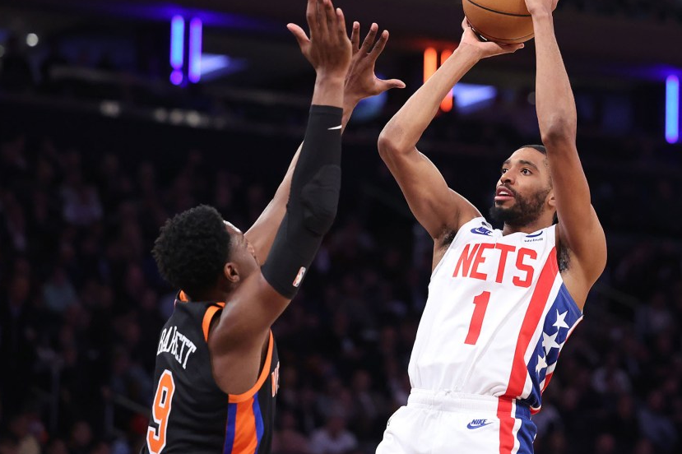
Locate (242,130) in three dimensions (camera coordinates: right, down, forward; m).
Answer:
(-1.36, -1.33, 16.27)

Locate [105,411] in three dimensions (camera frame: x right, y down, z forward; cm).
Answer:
(-212, 166, 1067)

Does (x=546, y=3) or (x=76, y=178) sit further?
(x=76, y=178)

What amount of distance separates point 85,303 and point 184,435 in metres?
8.42

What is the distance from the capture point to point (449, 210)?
480 centimetres

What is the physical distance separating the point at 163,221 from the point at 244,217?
4.22 ft

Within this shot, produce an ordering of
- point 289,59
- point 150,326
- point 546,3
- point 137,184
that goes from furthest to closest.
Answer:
1. point 289,59
2. point 137,184
3. point 150,326
4. point 546,3

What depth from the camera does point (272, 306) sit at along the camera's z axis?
3262 mm

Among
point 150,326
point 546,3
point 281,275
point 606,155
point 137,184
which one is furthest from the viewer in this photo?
point 606,155

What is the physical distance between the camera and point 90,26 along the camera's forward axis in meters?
20.1

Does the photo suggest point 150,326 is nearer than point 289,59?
Yes

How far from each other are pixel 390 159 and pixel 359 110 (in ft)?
46.0

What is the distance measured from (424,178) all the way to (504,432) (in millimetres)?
1086

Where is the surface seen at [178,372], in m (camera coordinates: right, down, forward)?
(-0.48, 0.43, 3.53)

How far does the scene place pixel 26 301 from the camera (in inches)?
432

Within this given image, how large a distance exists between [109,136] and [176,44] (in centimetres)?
225

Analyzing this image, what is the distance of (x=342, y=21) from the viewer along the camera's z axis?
320 centimetres

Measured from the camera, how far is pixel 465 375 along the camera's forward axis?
428 centimetres

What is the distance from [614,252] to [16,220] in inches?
351

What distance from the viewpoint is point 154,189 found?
13756 millimetres

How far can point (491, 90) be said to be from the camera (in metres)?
23.0

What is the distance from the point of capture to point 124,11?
1614 centimetres

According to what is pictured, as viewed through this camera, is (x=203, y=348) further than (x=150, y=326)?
No
